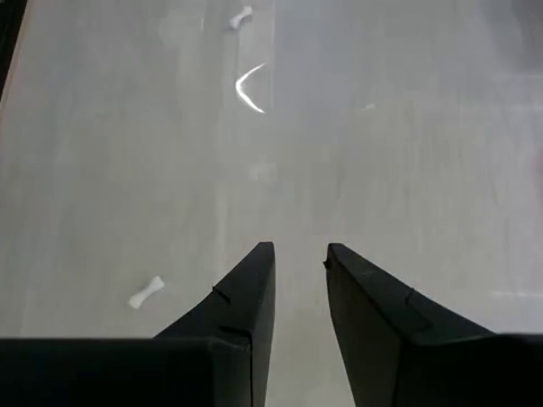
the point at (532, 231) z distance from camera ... 25.2 centimetres
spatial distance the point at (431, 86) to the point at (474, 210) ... 10.5 centimetres
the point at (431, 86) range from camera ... 29.1 centimetres
